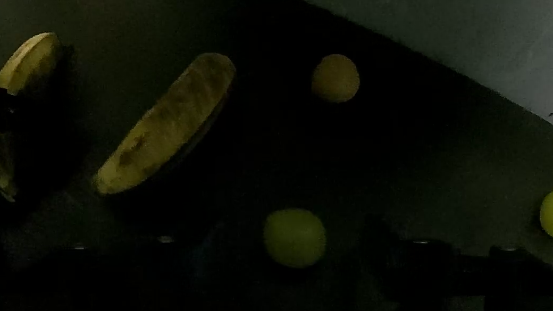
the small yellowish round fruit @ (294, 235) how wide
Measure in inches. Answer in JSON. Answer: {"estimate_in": 1.0}
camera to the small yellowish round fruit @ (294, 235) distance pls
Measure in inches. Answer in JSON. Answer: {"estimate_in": 6.2}
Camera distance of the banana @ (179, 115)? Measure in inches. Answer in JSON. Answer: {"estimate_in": 7.3}
